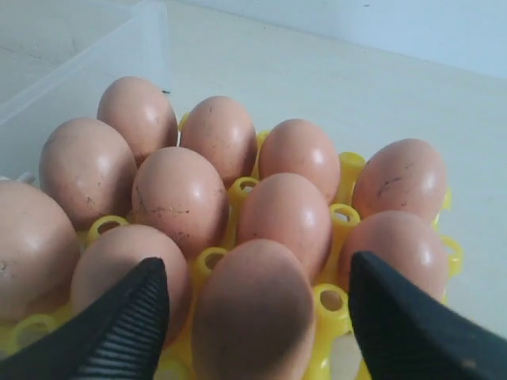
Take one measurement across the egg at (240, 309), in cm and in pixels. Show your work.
Actual size ≈ 3.7 cm
Edge pixels: (196, 309), (314, 309)
Size in pixels = 314 − 196 = 118 px
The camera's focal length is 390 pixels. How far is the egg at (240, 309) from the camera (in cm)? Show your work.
Depth = focal length × actual size ÷ size in pixels = 390 × 3.7 ÷ 118 = 12.2 cm
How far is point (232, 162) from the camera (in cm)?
19.3
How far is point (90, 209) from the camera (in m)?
0.170
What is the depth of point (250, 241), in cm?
13.8
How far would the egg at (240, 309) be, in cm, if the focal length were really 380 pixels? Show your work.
Depth = focal length × actual size ÷ size in pixels = 380 × 3.7 ÷ 118 = 11.9 cm
